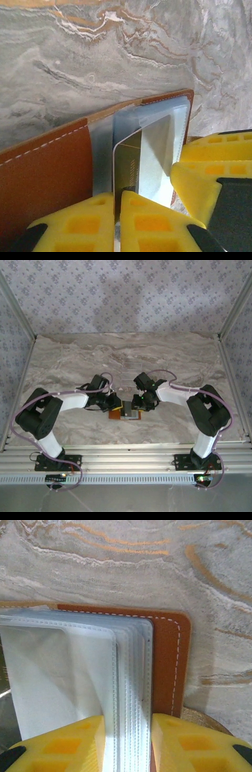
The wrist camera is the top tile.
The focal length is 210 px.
the card holder at [22, 178] depth estimate: 65 mm
nearest pick (the point at [214, 220], the dark card at [126, 164]): the dark card at [126, 164]
the point at [186, 229] depth: 61 mm
the point at [187, 186] depth value: 129 mm
deeper object, the point at [3, 163] vs the point at [202, 71]: the point at [202, 71]
the point at [34, 159] observed depth: 68 mm
